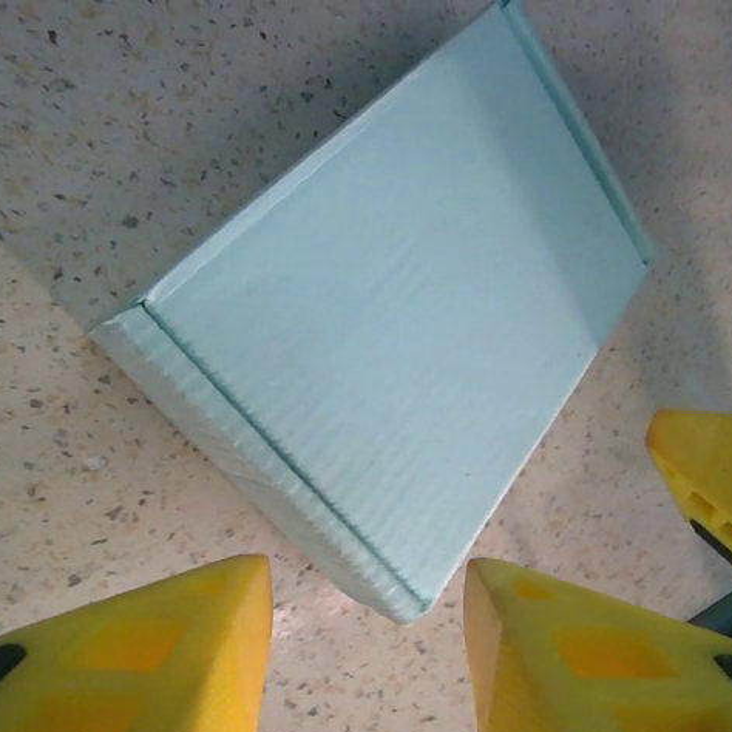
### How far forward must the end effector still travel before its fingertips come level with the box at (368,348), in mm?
about 63 millimetres

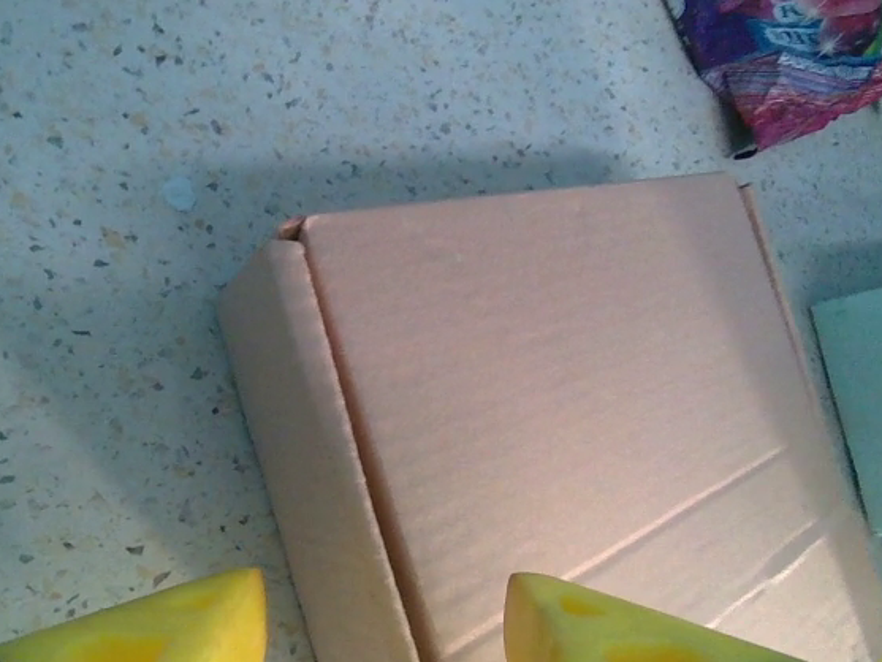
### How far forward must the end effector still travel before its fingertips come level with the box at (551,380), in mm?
about 43 millimetres

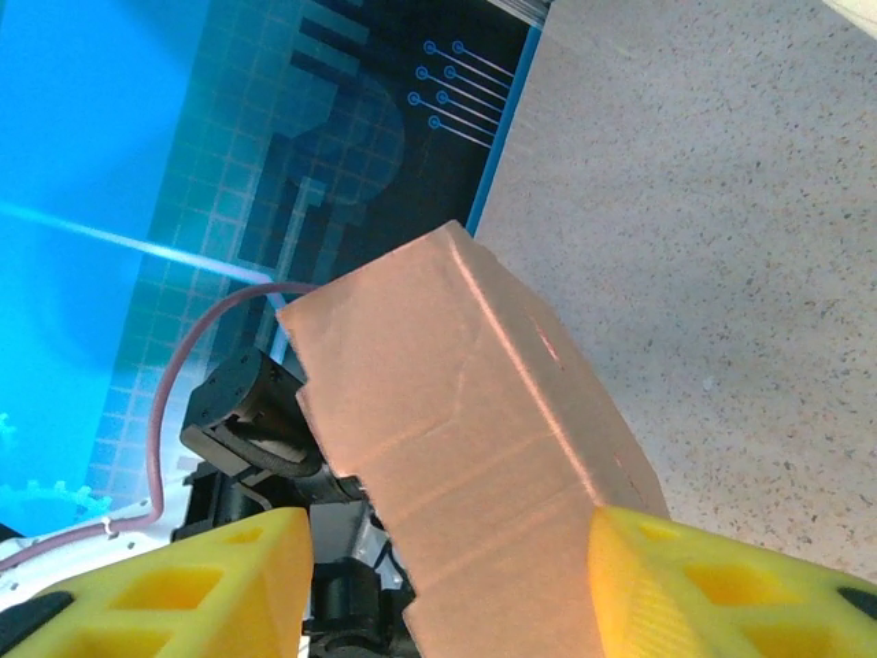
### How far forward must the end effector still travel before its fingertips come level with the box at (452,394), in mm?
about 26 millimetres

